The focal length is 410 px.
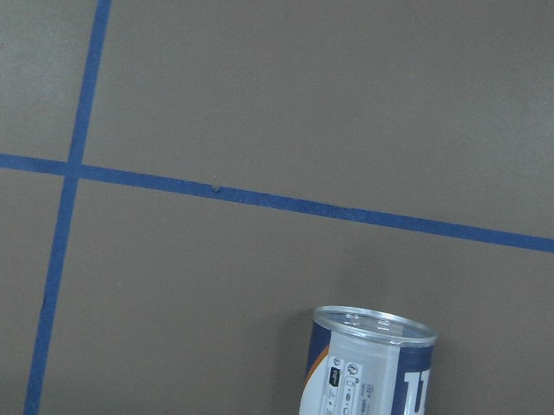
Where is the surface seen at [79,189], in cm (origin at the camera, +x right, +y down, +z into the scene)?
(-14.2, -1.3, 29.4)

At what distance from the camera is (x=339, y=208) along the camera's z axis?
0.304m

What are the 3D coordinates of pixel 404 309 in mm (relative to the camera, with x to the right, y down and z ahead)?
(95, 76, 304)

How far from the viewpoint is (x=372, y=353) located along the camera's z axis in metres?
0.232

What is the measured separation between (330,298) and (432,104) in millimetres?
167

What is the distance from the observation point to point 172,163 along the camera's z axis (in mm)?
298

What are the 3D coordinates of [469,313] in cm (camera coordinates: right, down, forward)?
(14.4, 8.0, 30.7)

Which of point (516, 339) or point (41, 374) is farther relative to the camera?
point (516, 339)

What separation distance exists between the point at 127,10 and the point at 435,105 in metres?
0.242

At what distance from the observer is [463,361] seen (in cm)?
30.5

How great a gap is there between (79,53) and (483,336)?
366mm

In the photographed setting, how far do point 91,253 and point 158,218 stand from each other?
0.054m

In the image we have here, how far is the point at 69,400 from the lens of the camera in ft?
0.940

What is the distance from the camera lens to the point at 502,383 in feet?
1.002

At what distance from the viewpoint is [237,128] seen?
302 millimetres

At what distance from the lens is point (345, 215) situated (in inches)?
11.99

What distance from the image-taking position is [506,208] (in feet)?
1.024

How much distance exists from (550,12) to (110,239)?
38.1cm

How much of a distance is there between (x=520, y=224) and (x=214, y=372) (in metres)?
0.255

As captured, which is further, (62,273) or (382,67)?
(382,67)

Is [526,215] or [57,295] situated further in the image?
[526,215]
